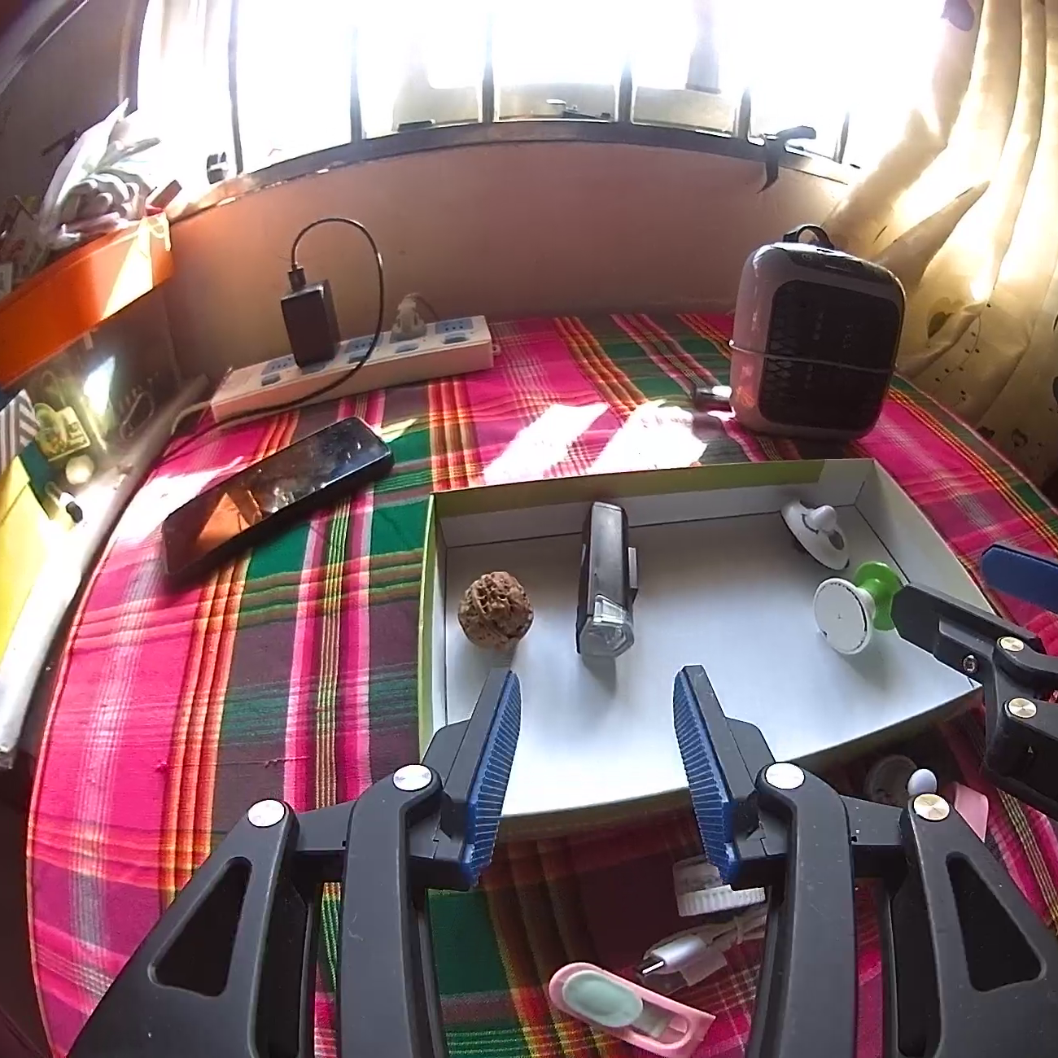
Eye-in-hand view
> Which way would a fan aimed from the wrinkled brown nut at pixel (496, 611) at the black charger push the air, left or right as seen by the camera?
Left.
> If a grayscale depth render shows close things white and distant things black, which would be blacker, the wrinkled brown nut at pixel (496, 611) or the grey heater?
The grey heater.
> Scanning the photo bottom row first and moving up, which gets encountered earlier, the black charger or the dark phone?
The dark phone.
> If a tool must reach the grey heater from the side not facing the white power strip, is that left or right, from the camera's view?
Right.
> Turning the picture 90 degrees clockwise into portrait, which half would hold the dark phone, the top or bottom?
Top.
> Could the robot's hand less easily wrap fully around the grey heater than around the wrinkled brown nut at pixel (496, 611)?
Yes.
